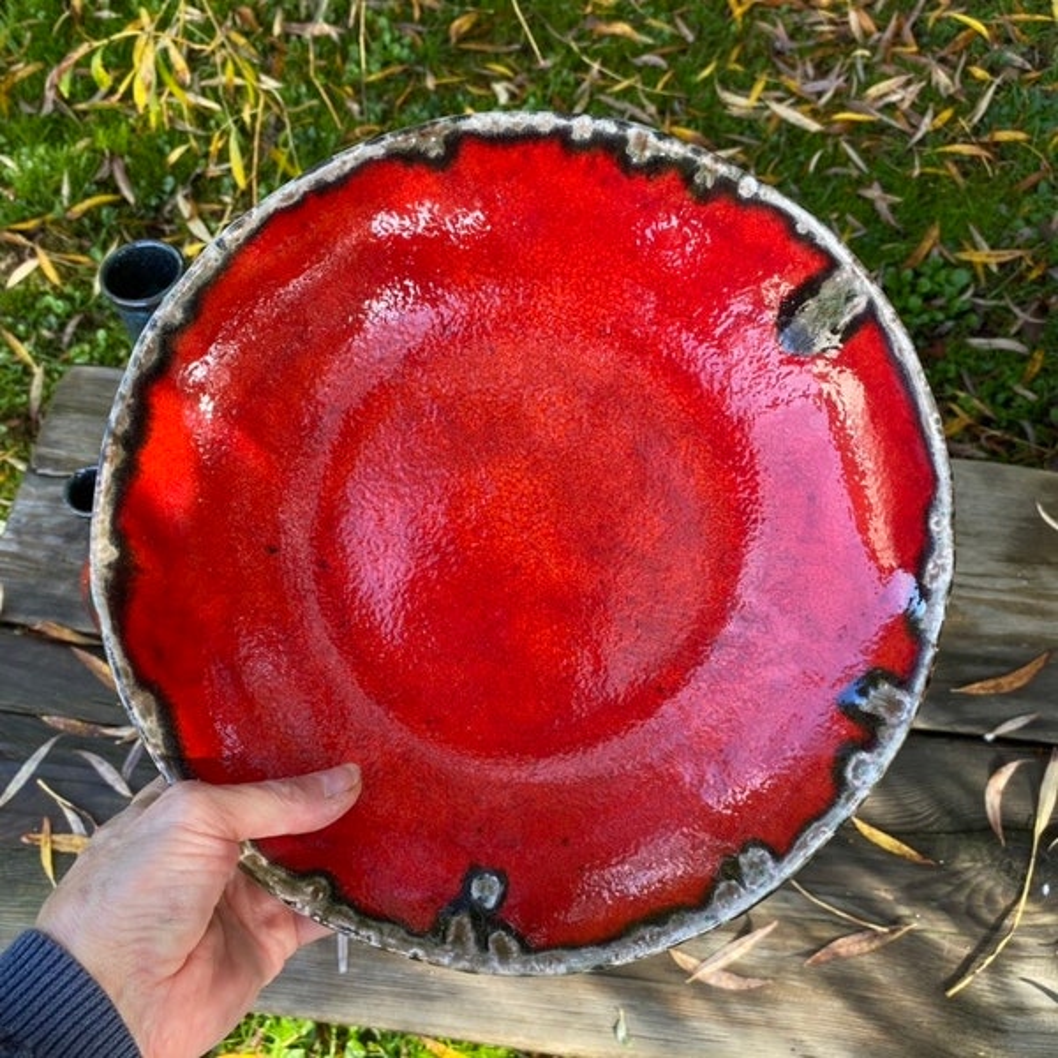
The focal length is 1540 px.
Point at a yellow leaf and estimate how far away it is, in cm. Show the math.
Pixel: (857, 944)
Edge pixels: (804, 961), (914, 926)
Size in the image = √((914 − 804)² + (961 − 926)²) = 115 px
True size ≈ 5.4 cm
Distance = focal length × true size / size in the image = 1540 × 5.4 / 115 = 72.3 cm
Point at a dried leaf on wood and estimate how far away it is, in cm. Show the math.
Pixel: (722, 954)
Edge pixels: (683, 968), (778, 923)
Size in the image = √((778 − 683)² + (968 − 923)²) = 105 px
True size ≈ 5.0 cm
Distance = focal length × true size / size in the image = 1540 × 5.0 / 105 = 73.3 cm
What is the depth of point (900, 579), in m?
0.635
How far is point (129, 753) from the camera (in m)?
0.751
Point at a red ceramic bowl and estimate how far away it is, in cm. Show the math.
Pixel: (531, 538)
Edge pixels: (221, 242), (834, 827)
Size in the image = √((834 − 221)² + (827 − 242)²) = 847 px
True size ≈ 36.2 cm
Distance = focal length × true size / size in the image = 1540 × 36.2 / 847 = 65.8 cm
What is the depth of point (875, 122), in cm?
92.5
